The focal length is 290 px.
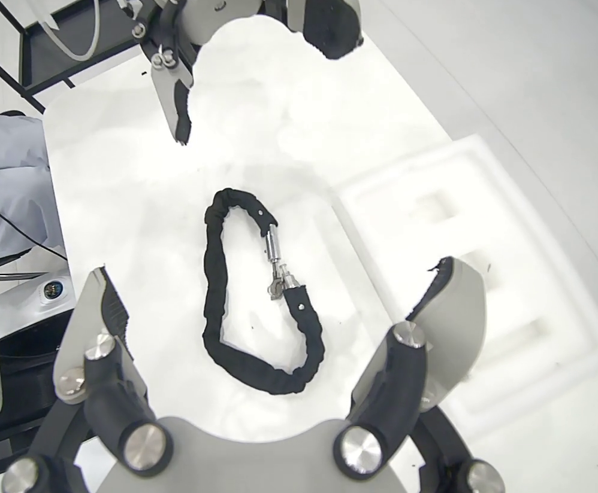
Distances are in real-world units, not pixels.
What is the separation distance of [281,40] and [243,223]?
1.147ft

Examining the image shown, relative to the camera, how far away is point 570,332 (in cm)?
32.4

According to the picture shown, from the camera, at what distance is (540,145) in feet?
3.633

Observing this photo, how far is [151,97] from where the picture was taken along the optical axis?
479mm

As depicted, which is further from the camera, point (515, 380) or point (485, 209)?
point (485, 209)

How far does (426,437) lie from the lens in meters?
0.080

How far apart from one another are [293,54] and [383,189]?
1.006 ft

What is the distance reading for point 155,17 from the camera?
166 millimetres

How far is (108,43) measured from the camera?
0.815m

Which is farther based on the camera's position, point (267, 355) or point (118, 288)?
point (118, 288)

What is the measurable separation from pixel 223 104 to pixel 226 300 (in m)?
0.326

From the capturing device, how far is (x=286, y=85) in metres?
0.474

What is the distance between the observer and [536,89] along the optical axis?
1.180 metres

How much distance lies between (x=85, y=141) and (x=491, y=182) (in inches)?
24.84

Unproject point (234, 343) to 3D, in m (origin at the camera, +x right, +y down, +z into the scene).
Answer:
(-0.085, 0.126, 0.362)

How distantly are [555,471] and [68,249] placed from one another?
70.6 cm

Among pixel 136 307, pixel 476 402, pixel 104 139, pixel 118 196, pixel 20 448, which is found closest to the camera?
pixel 476 402

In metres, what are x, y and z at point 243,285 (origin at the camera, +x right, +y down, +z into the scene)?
(-0.077, 0.054, 0.383)

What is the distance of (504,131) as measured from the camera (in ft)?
3.703

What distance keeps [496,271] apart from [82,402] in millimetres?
403

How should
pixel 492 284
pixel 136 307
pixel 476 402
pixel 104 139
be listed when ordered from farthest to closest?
pixel 104 139, pixel 136 307, pixel 492 284, pixel 476 402

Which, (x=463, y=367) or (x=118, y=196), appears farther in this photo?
(x=118, y=196)

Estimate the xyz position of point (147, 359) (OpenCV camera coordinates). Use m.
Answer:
(-0.204, 0.152, 0.356)
